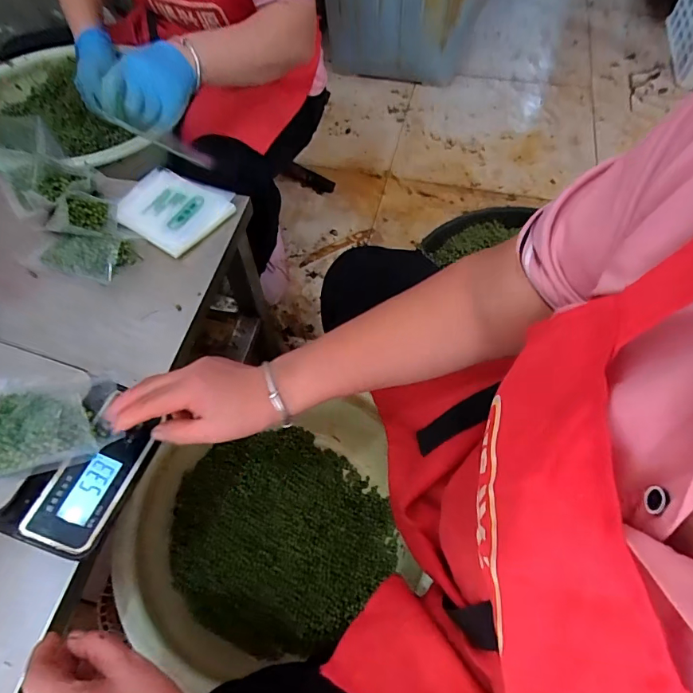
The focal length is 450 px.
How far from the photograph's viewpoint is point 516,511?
0.769ft

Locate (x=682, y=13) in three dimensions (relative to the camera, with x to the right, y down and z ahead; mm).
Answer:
(1303, -1290, 1739)

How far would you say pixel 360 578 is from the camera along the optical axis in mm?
582

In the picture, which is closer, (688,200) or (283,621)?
(688,200)

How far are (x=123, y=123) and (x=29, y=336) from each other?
0.972ft

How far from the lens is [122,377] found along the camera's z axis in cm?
49.1

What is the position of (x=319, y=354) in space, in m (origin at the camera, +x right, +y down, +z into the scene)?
(-0.023, 0.006, 0.381)

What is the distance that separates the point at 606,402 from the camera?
7.85 inches

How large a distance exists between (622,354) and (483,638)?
10.02 inches

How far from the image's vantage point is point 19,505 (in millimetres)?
389

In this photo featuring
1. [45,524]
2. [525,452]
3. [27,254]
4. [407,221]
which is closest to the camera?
[525,452]

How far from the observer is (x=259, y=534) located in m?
0.604

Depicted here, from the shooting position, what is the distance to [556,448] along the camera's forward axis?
0.703 feet

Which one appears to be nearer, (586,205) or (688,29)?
(586,205)

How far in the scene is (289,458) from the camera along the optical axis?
677mm

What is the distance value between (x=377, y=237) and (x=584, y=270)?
1016 millimetres

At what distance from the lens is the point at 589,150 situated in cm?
148.6

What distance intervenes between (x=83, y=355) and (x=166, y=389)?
0.214 m

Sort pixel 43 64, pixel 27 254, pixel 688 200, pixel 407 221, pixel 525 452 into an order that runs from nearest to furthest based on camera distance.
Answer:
pixel 688 200, pixel 525 452, pixel 27 254, pixel 43 64, pixel 407 221

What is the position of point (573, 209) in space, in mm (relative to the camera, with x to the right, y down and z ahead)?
(137, -82, 269)

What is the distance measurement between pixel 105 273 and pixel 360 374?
1.233 feet

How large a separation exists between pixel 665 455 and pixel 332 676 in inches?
12.40

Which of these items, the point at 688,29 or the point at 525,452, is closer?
the point at 525,452
